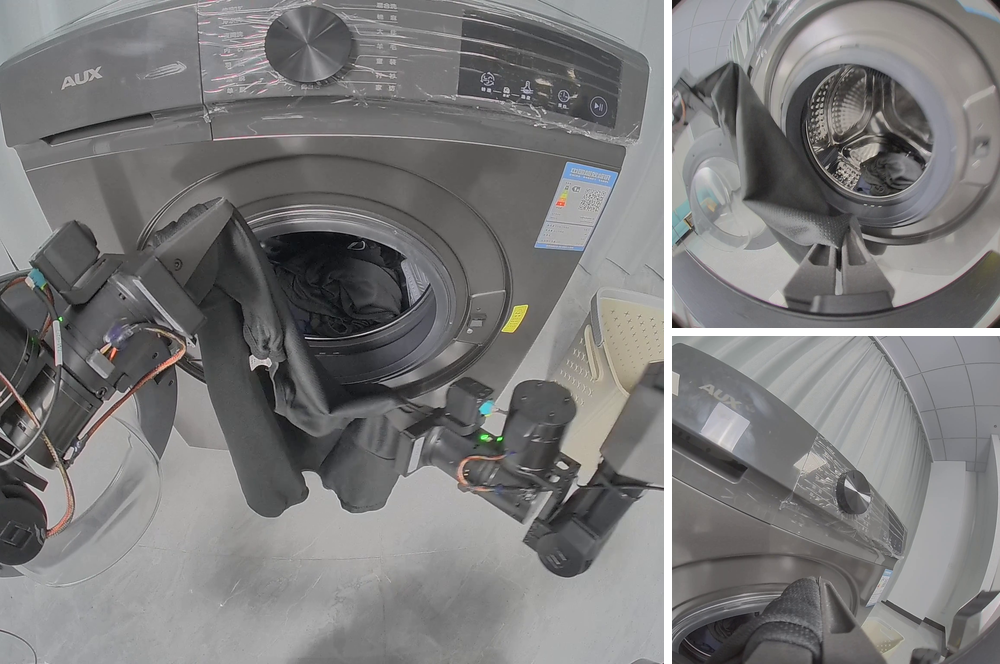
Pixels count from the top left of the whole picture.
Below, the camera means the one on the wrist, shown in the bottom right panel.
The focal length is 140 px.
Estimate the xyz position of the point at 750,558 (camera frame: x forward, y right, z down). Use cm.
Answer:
(12.1, -8.8, 6.2)

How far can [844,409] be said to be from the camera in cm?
91.1

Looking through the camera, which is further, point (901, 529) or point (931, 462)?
point (931, 462)

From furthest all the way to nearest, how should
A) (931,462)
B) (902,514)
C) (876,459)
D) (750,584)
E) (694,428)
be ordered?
(931,462)
(902,514)
(876,459)
(750,584)
(694,428)

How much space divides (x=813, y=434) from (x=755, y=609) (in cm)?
22.6

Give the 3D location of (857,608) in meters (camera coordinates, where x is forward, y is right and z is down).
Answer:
(0.273, 0.059, 0.250)

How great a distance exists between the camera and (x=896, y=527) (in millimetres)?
322

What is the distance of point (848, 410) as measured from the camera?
0.935 meters

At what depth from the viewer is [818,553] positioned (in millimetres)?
171

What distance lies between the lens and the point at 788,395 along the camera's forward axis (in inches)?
24.28

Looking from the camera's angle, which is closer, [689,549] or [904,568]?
[689,549]

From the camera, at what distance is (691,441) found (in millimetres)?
72

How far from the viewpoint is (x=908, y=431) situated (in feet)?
5.620

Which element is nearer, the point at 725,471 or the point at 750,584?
the point at 725,471

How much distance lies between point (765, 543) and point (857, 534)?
135 mm

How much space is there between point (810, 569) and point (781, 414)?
0.193 m

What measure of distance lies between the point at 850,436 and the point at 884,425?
1.878 feet

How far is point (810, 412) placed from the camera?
730 mm

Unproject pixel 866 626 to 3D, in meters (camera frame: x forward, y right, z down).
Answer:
(0.688, 0.231, 0.794)

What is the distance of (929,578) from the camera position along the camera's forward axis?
5.891 ft

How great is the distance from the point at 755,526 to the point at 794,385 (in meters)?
0.867

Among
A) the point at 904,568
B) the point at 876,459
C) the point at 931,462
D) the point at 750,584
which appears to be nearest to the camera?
the point at 750,584

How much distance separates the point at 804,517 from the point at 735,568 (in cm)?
9.4
